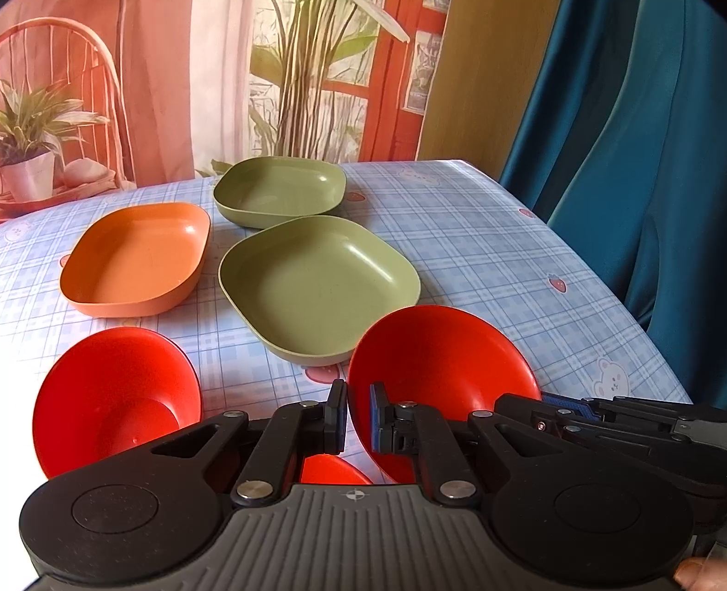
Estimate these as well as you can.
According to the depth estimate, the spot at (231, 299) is 21.5 cm from the camera.
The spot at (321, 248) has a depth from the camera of 30.0 cm.
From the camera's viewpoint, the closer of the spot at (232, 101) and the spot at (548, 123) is the spot at (232, 101).
